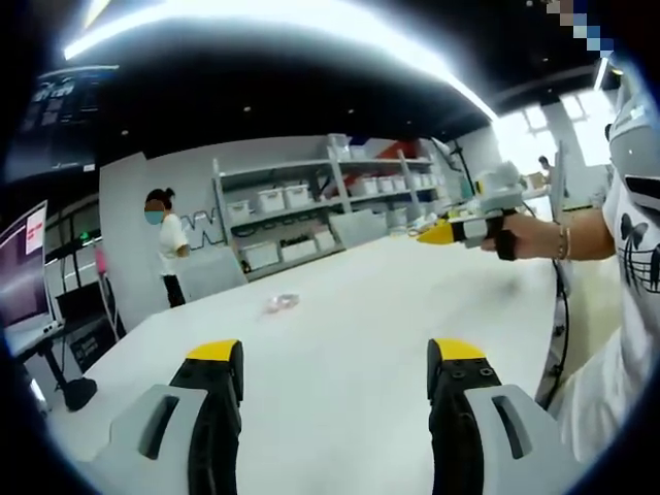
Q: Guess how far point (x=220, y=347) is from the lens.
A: 0.092 m
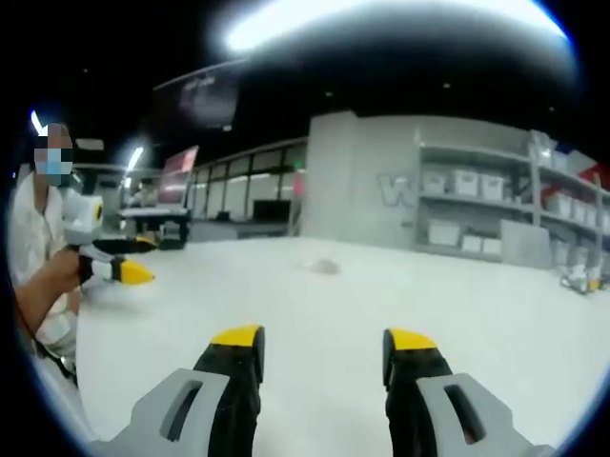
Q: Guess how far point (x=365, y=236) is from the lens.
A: 2.844 m
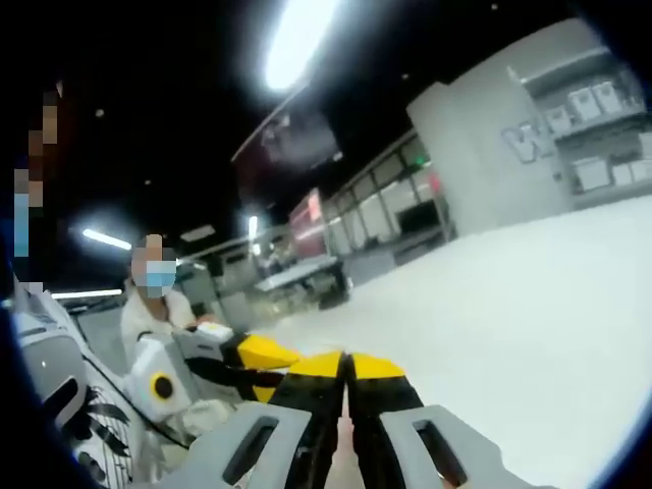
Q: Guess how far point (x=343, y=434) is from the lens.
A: 0.160 m
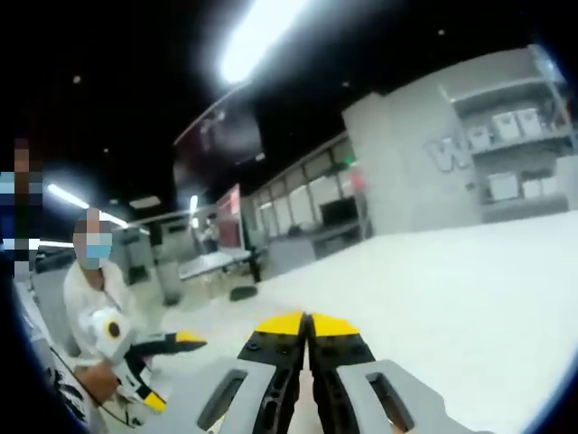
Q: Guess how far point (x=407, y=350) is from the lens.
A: 0.194 m
